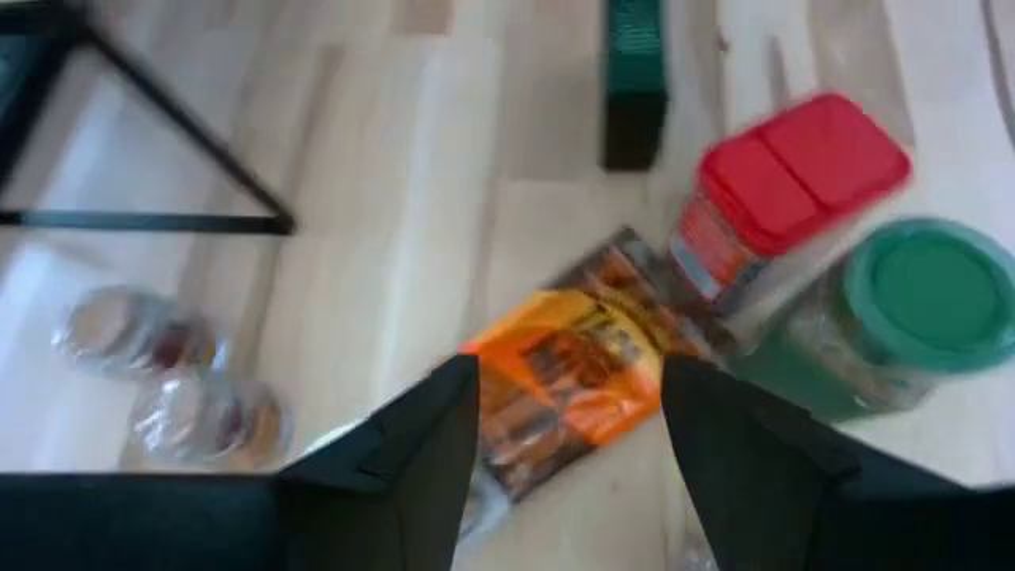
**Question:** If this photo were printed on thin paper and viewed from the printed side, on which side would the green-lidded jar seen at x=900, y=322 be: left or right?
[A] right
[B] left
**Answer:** A

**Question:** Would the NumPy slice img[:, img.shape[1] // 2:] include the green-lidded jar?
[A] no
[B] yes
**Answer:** B

